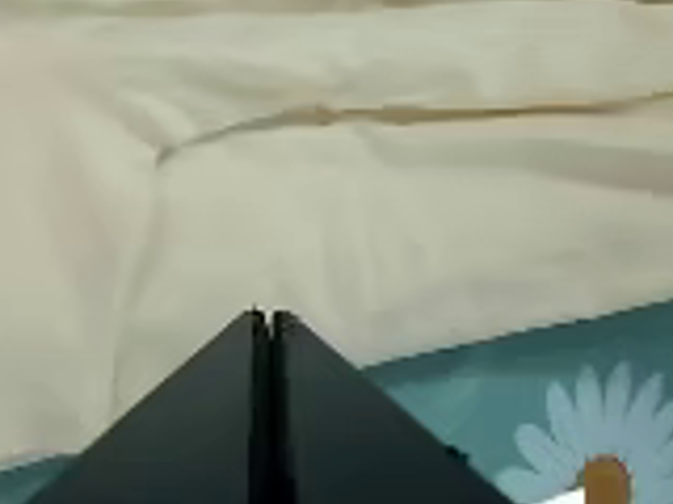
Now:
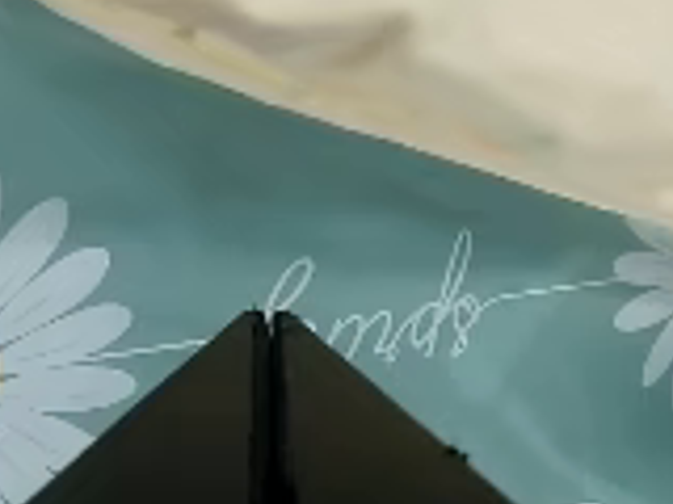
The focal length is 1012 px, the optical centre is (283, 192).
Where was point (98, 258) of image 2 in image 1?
out of view
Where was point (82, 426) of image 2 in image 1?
out of view
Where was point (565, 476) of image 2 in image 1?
out of view
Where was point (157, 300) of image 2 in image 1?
out of view
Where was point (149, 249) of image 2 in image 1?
out of view
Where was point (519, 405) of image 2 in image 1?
out of view
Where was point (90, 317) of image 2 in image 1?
out of view
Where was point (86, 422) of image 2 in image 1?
out of view
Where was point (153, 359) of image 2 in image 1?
out of view
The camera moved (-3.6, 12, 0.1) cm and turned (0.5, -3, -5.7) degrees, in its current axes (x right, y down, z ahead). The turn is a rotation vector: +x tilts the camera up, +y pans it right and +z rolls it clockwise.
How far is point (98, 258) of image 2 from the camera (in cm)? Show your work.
Same point in image 1: out of view, so can't triangulate
Depth: about 30.0 cm
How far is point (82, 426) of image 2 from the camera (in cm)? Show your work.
Same point in image 1: out of view, so can't triangulate
Depth: about 30.1 cm
